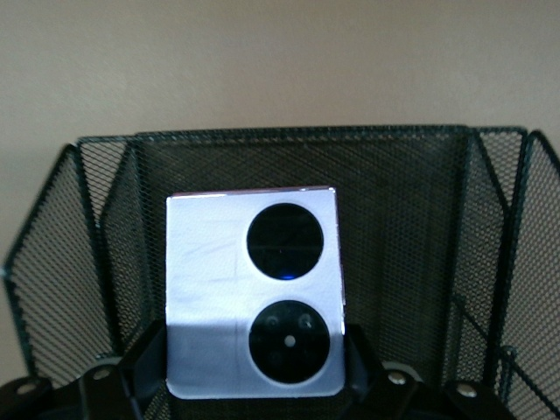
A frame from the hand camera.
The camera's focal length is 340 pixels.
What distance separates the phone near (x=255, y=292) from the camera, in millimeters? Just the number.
142
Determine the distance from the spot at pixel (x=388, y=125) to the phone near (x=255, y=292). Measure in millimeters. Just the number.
152
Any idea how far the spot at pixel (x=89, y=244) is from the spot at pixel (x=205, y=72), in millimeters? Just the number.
134
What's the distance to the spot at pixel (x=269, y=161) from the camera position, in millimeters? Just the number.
245
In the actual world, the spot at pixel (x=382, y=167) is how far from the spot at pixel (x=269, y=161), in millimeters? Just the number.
83
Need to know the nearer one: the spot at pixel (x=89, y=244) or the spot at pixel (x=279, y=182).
spot at pixel (x=89, y=244)
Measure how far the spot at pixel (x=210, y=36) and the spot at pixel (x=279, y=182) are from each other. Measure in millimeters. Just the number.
110
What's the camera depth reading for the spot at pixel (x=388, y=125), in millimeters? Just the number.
229
